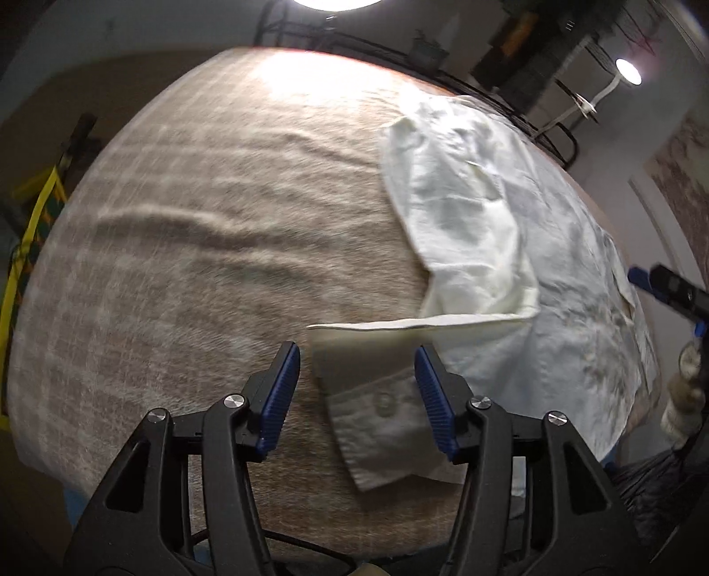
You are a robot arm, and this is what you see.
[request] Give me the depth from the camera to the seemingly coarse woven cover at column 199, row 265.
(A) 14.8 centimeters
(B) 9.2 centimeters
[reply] A
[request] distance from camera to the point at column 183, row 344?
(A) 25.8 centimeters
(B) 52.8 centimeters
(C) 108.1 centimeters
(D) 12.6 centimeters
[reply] D
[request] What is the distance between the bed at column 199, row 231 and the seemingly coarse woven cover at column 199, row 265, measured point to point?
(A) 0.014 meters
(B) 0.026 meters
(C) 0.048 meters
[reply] B
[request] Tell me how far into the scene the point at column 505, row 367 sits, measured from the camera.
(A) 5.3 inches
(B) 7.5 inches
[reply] A
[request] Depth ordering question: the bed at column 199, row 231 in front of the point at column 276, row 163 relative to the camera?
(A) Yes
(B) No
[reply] A
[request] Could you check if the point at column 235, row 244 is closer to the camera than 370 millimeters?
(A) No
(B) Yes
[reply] B
